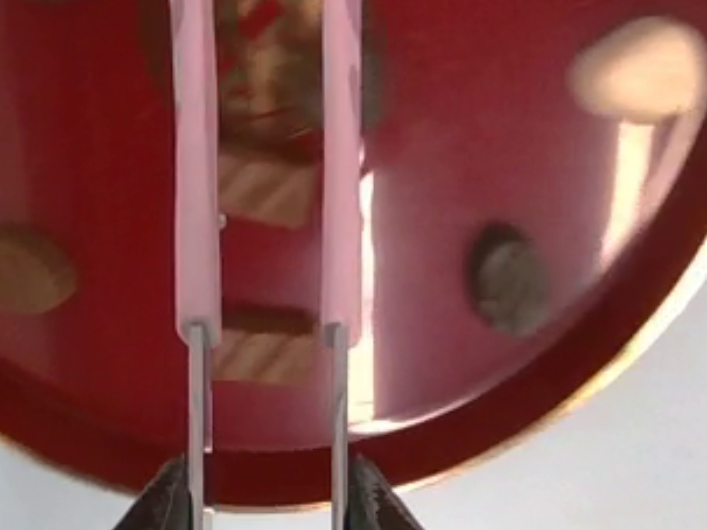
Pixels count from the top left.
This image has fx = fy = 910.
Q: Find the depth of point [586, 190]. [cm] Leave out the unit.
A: 29.5
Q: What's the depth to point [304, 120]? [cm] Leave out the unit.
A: 28.2
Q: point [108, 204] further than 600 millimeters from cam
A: No
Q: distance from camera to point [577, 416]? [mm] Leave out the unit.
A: 318
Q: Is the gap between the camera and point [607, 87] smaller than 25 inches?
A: Yes
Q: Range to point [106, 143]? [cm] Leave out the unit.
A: 28.2
